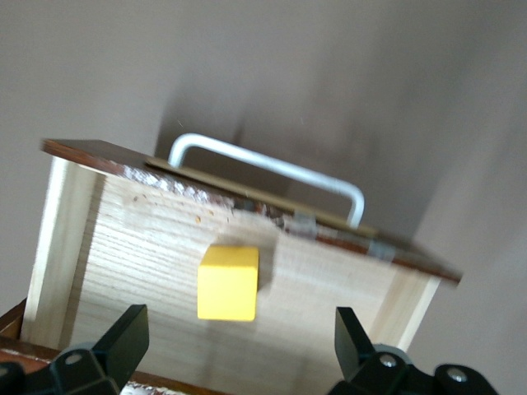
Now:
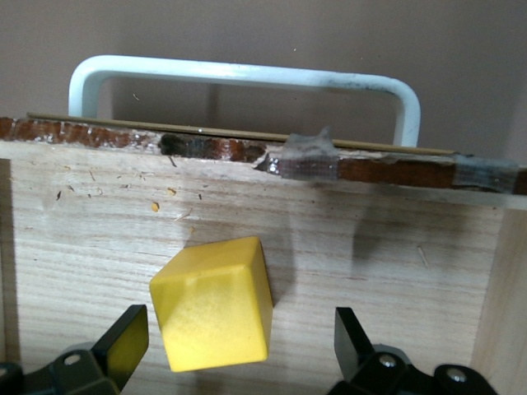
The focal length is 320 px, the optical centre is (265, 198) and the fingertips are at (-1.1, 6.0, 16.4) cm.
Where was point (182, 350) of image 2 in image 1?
[206, 308]
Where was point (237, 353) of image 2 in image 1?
[238, 315]
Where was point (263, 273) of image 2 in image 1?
[257, 273]
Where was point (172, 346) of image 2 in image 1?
[201, 305]
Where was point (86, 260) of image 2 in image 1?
[143, 243]
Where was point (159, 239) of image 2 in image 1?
[195, 240]
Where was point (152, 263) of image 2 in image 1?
[187, 253]
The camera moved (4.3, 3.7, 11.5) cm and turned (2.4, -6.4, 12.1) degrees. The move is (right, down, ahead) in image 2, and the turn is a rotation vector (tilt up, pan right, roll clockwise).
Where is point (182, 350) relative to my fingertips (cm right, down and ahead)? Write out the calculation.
In image 1: (206, 308)
Lens distortion: small
With the camera's turn undone = (206, 308) rotated by (-2.4, 6.4, -12.1) degrees = (267, 328)
Disparity in x = 267 - 182 = 85 px
Pixels from centre = 267 - 265 = 2 px
Depth = (focal length · move right - pixels from centre · move ahead) / disparity = (320 · 4.3 - 2 · 11.5) / 85 = (1376 - 23) / 85 = 1353 / 85 = 15.9 cm
Right of the camera = (x - centre x) · depth / focal length = (182 - 265) · 15.9 / 320 = -4.1 cm
Down from the camera = (y - centre y) · depth / focal length = (350 - 198) · 15.9 / 320 = 7.6 cm
From the fingertips = (right, down, depth) - fingertips = (-4.1, 7.6, 15.9) - (-1.1, 6.0, 16.4) = (-3.0, 1.6, -0.5) cm
Between the fingers? maybe
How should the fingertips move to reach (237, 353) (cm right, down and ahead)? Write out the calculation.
In image 1: (238, 315)
Lens distortion: small
With the camera's turn undone = (238, 315) rotated by (-2.4, 6.4, -12.1) degrees = (300, 330)
Disparity in x = 300 - 237 = 63 px
Pixels from centre = 300 - 265 = 35 px
Depth = (focal length · move right - pixels from centre · move ahead) / disparity = (320 · 4.3 - 35 · 11.5) / 63 = (1376 - 402.5) / 63 = 973.5 / 63 = 15.5 cm
Right of the camera = (x - centre x) · depth / focal length = (237 - 265) · 15.5 / 320 = -1.4 cm
Down from the camera = (y - centre y) · depth / focal length = (353 - 198) · 15.5 / 320 = 7.5 cm
From the fingertips = (right, down, depth) - fingertips = (-1.4, 7.5, 15.5) - (-1.1, 6.0, 16.4) = (-0.3, 1.5, -0.9) cm
Between the fingers? maybe
